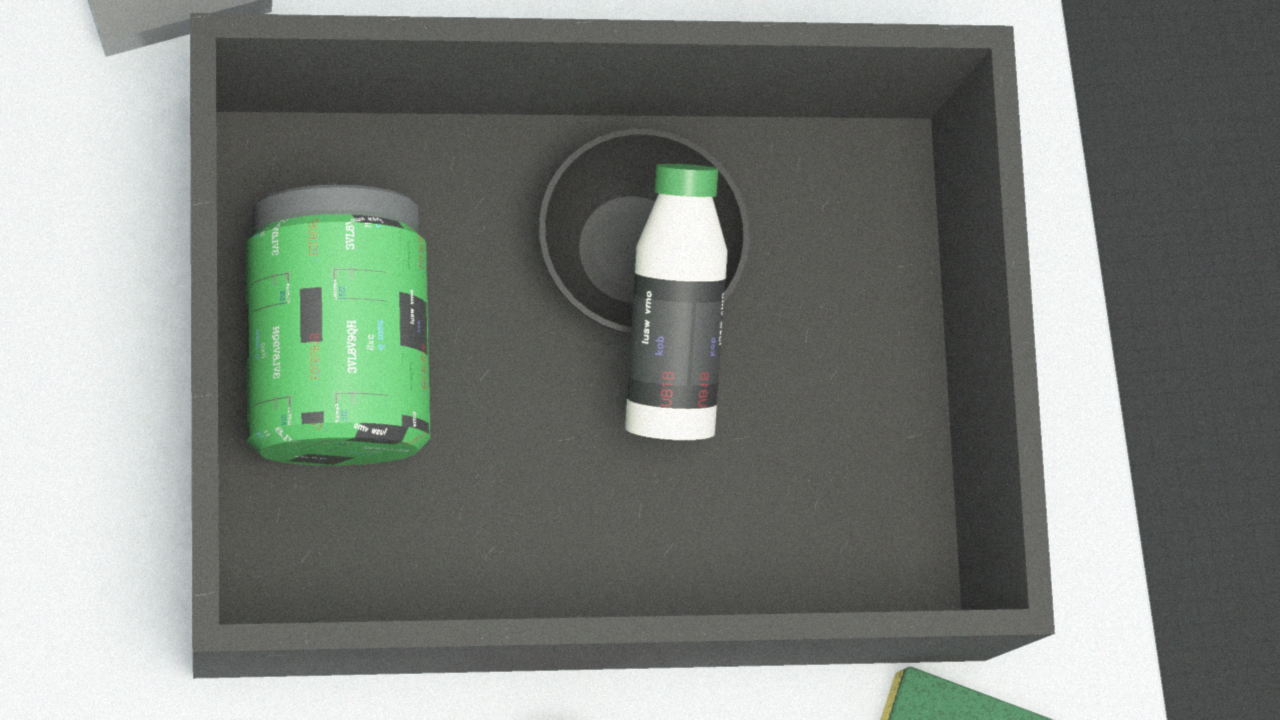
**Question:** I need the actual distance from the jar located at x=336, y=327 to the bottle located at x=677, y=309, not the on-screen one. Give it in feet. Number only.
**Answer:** 0.5

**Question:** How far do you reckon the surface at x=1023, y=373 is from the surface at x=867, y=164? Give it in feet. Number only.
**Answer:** 0.6

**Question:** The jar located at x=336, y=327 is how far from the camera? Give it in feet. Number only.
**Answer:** 4.3

